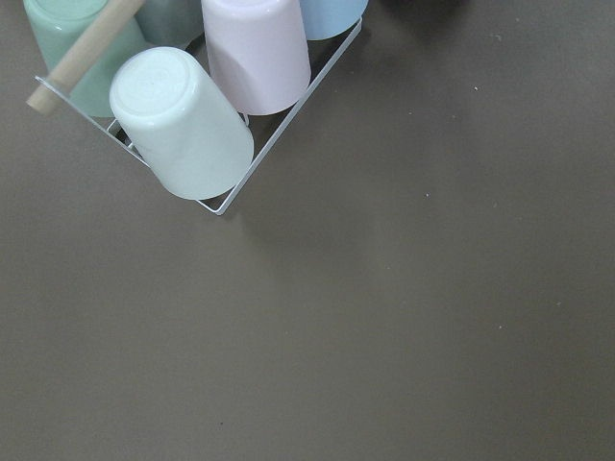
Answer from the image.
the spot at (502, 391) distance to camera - 374 millimeters
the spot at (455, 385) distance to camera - 377 millimeters
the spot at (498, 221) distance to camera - 395 millimeters
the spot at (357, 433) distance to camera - 376 millimeters
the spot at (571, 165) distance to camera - 399 millimeters
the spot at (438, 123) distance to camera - 411 millimeters
